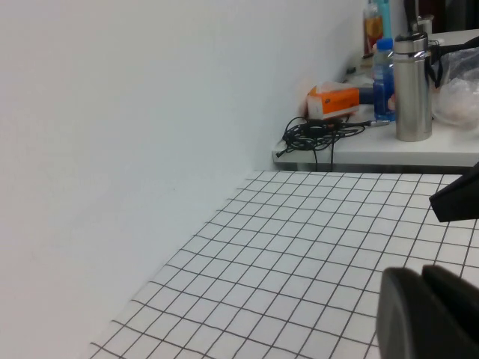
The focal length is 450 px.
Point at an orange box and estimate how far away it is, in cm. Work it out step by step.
Location: (338, 102)
Opposite edges: (308, 105), (358, 96)
Span in the image = √((358 − 308)² + (105 − 96)²) = 51 px
True span ≈ 12.9 cm
Distance = focal length × true span ÷ span in the image = 450 × 12.9 ÷ 51 = 113.8 cm
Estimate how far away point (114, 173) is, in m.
0.69
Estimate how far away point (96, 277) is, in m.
0.69
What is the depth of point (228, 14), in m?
0.91
